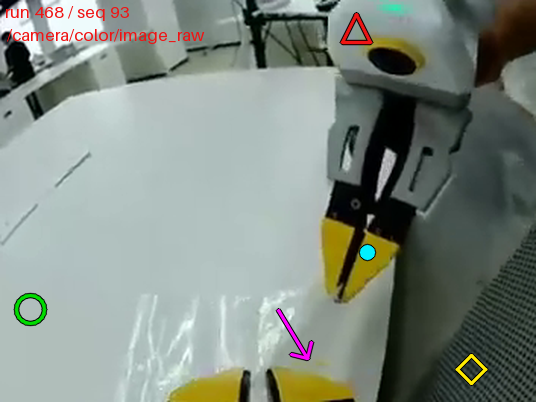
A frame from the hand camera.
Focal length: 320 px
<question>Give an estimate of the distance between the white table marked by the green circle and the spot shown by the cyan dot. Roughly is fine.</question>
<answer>Around 38 cm, point to point.</answer>
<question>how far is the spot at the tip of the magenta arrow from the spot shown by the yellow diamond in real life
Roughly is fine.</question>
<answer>I get 13 cm.</answer>
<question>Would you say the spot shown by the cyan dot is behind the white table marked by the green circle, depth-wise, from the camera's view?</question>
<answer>no</answer>
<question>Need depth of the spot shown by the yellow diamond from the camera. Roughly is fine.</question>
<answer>17 cm, roughly.</answer>
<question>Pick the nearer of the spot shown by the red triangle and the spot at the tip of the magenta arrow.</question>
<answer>The spot shown by the red triangle.</answer>
